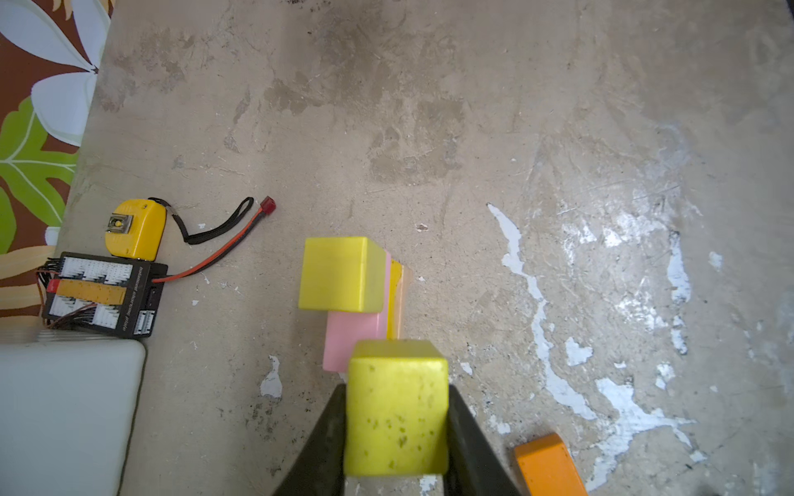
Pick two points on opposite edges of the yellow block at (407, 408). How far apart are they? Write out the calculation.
Physical size ≈ 2.9 cm
Edge pixels: (346, 407), (447, 409)
Size in pixels = √((447 - 346)² + (409 - 407)²) = 101 px
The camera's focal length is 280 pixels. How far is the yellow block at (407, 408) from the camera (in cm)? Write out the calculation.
Distance from the camera = focal length × physical size / size in pixels = 280 × 2.9 / 101 = 8.0 cm
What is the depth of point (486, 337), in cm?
19.4
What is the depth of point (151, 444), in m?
0.248
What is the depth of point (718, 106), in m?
0.184
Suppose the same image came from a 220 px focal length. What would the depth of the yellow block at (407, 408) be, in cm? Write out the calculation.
Distance from the camera = focal length × physical size / size in pixels = 220 × 2.9 / 101 = 6.3 cm
